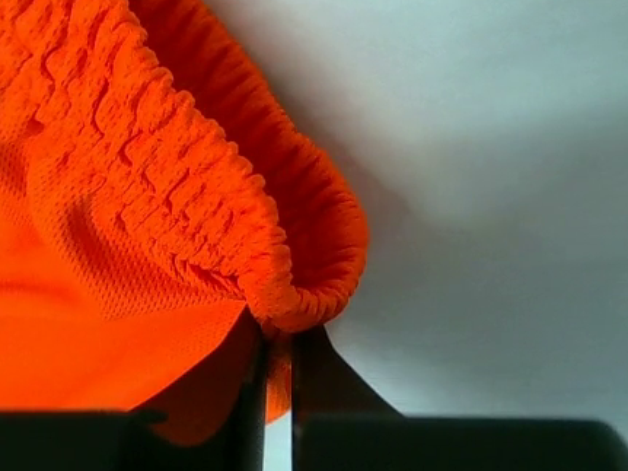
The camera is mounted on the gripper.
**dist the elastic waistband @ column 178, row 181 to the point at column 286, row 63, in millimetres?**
36 millimetres

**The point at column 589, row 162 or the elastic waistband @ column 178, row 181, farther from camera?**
the elastic waistband @ column 178, row 181

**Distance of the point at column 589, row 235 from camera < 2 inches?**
no

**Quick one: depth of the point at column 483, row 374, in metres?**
0.142 metres

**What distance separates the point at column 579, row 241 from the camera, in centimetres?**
11.1 centimetres

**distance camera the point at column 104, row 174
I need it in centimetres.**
14.0 centimetres

